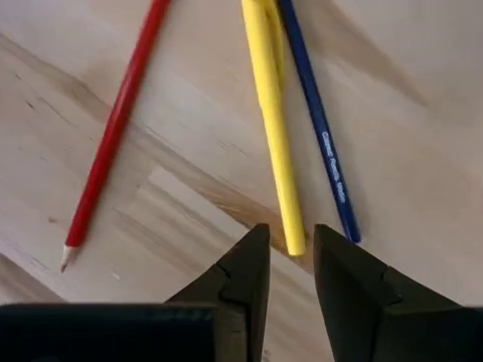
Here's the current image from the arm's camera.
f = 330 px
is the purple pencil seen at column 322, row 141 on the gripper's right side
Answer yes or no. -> yes
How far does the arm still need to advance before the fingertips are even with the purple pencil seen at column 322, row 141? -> ~2.6 inches
